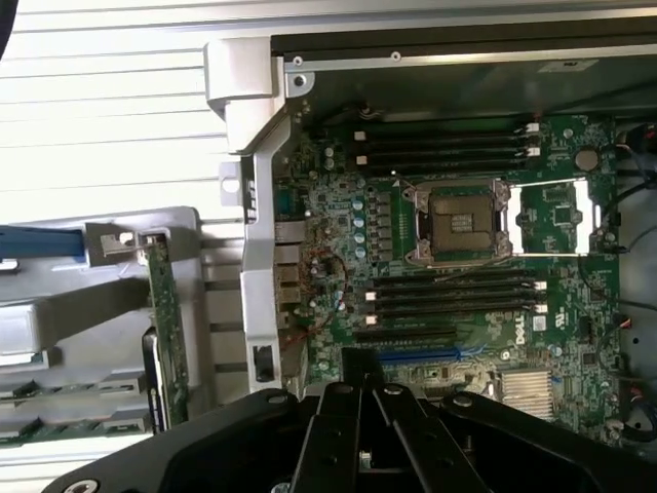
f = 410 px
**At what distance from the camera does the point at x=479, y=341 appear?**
36.2 cm.

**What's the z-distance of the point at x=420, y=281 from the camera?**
35.7 cm.

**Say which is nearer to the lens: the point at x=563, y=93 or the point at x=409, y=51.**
The point at x=409, y=51.

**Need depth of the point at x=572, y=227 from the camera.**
34.9 cm.

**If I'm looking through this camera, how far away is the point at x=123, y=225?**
37.2 cm.

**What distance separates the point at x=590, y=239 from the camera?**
30.9 cm.

